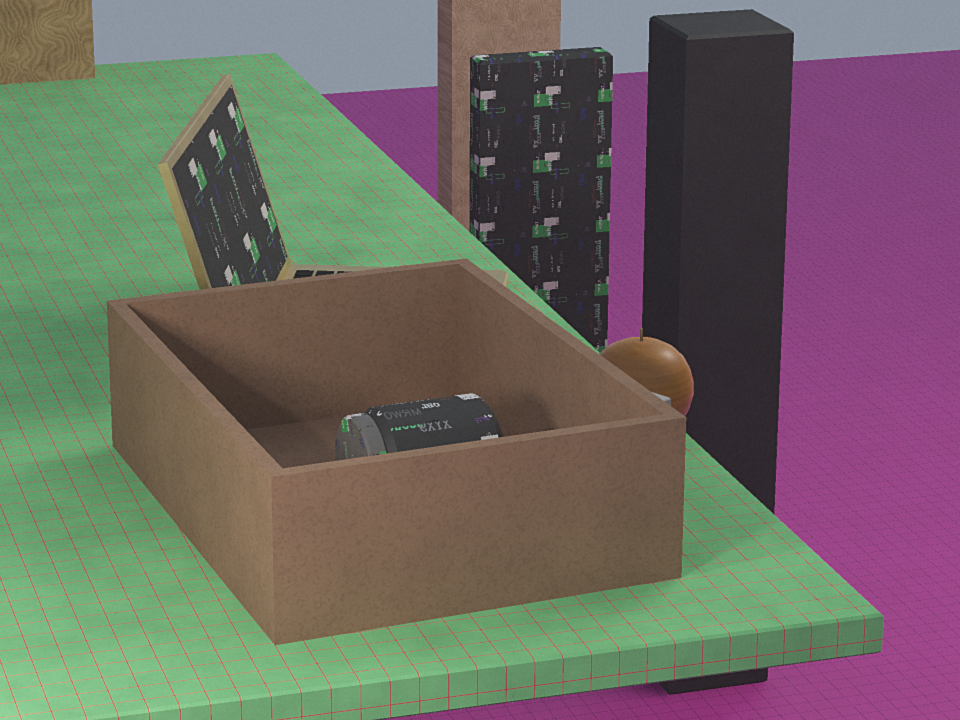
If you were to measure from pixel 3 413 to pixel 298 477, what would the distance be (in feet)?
1.719

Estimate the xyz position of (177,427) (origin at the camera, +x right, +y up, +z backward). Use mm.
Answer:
(-218, -49, -2047)

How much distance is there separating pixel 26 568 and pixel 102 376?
1.333 ft

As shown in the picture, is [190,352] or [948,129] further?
[948,129]

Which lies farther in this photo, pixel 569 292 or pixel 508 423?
pixel 569 292

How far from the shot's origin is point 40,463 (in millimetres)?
2198

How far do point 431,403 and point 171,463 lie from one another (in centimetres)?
19.7

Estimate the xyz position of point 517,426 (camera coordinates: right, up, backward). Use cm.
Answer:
(2.9, -5.2, -221.4)

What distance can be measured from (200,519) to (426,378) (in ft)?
1.128

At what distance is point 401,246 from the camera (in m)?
2.748

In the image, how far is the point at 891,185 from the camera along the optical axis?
5.916 metres

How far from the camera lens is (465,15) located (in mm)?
4402

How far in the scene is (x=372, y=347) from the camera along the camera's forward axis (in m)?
2.283

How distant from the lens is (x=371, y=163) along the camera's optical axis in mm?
3036

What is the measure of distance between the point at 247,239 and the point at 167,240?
0.901 ft

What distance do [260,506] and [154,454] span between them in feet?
0.853

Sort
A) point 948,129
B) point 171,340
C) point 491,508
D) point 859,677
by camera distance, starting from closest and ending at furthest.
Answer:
point 491,508 → point 171,340 → point 859,677 → point 948,129

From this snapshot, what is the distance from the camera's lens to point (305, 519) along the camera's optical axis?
1865 mm

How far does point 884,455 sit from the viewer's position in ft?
14.559

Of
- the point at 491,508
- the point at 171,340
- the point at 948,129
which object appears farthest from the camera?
the point at 948,129

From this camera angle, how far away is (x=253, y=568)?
1.910m

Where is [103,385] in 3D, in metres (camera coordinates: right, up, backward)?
(-0.313, -0.021, -2.368)

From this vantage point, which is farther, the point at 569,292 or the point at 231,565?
the point at 569,292
